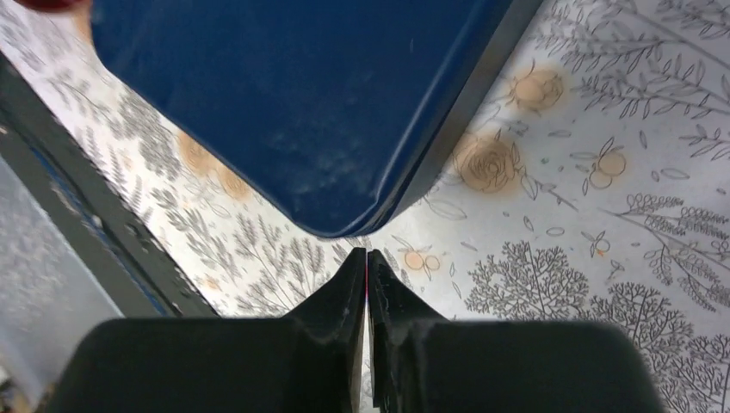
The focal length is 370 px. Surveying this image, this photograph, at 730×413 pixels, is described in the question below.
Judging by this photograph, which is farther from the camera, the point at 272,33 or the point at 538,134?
the point at 538,134

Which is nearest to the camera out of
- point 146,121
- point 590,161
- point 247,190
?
point 590,161

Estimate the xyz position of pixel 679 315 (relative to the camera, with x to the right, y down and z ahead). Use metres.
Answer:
(0.134, 0.045, 0.159)

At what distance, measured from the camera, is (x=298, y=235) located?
0.25 m

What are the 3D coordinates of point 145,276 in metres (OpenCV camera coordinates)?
(-0.211, 0.062, 0.349)

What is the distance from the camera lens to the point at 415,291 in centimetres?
21.7

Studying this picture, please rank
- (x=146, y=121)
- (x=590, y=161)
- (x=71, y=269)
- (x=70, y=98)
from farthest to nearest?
(x=71, y=269)
(x=70, y=98)
(x=146, y=121)
(x=590, y=161)

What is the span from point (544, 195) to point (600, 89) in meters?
0.05

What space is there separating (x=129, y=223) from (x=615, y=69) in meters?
0.38

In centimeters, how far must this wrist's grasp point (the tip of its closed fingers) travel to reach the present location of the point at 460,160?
7.3

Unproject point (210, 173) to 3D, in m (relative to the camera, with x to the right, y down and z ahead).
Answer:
(-0.116, -0.027, 0.271)

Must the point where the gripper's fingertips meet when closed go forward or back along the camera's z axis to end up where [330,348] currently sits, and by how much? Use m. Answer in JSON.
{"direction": "back", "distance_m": 0.105}

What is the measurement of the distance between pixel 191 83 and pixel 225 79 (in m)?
0.02

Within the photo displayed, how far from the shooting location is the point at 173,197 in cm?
29.9

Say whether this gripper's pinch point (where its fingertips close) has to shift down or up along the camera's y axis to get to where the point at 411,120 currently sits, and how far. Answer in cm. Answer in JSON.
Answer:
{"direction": "up", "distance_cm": 4.7}

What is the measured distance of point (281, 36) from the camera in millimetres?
137

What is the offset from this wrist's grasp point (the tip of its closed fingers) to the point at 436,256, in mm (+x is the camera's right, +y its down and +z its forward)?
(38, 7, 56)

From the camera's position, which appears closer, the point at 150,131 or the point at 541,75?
the point at 541,75

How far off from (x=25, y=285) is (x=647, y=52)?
684mm

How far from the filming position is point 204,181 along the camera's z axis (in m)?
0.28

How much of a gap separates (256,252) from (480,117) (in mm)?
180

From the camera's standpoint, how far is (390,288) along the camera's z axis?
0.325ft

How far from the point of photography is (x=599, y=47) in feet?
0.48

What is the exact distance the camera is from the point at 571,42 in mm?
152

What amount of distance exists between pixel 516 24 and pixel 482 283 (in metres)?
0.12

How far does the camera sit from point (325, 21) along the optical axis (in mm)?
127

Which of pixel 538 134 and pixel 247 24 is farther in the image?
pixel 538 134
